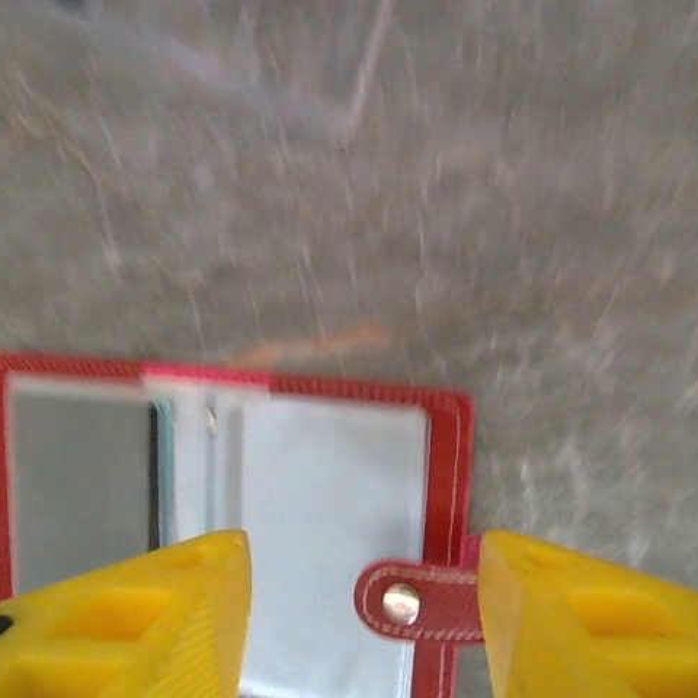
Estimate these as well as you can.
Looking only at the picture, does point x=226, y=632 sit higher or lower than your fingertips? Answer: Lower.
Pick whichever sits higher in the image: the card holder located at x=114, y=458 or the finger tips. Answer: The card holder located at x=114, y=458.
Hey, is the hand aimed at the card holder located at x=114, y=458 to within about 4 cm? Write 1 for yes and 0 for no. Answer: 0
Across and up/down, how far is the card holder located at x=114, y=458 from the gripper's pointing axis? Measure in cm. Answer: 8.0 cm left and 3.9 cm down.
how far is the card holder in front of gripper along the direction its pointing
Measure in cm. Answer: 7.8 cm.
